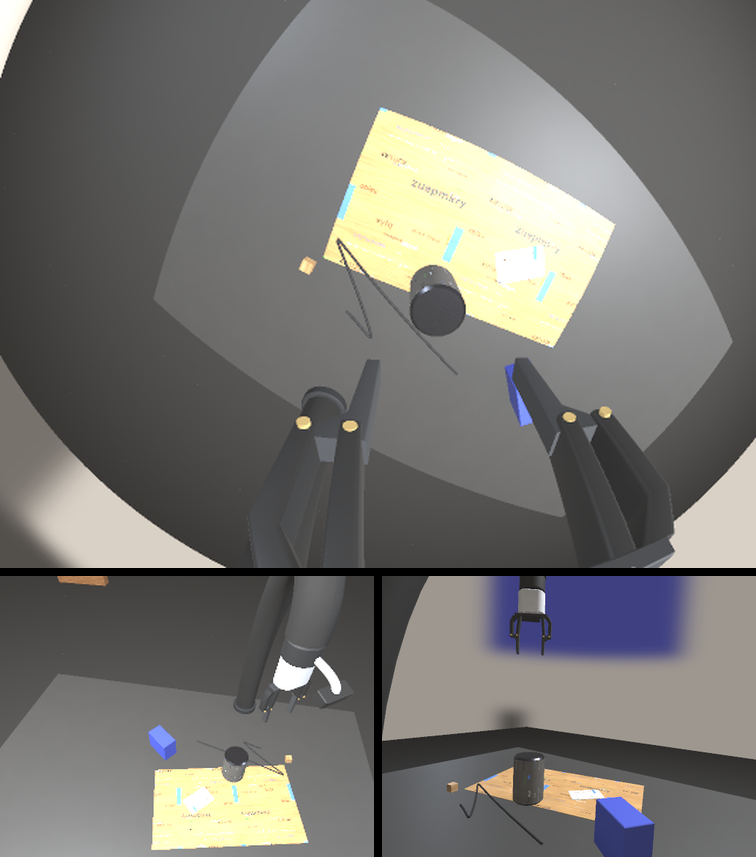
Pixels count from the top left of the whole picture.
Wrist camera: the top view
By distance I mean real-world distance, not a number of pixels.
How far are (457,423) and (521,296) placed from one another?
0.294 meters

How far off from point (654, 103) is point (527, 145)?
3.706 feet

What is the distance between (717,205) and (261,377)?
201.0 cm

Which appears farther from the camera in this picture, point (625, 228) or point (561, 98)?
point (625, 228)

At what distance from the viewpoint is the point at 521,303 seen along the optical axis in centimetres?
49.4

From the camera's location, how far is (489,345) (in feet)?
1.717

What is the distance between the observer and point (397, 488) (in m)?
1.501

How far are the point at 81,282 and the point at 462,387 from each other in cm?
217.1

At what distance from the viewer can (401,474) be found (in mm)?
1453

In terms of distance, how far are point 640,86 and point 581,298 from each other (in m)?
1.139

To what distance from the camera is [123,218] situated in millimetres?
1181

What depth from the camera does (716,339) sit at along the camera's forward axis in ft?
1.527

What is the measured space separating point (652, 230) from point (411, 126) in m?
0.486

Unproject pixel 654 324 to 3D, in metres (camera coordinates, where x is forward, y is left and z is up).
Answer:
(0.477, -0.585, -0.091)

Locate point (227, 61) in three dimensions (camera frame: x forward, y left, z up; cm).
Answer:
(93.5, 62.2, 87.9)

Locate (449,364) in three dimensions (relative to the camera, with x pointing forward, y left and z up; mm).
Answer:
(542, -128, -146)

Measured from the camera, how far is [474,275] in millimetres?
488

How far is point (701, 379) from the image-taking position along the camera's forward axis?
50.4cm

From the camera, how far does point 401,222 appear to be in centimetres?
47.5
